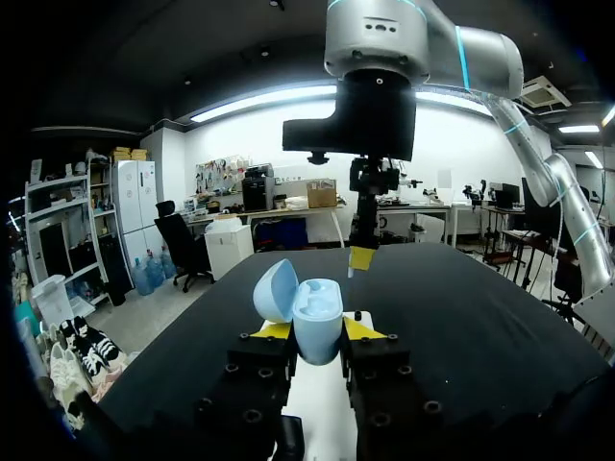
the lid near 276,287 long side = 1.3 inches
the lid near 276,287 real width = 0.9 inches
sensor-to-lid near 276,287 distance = 3.9 inches
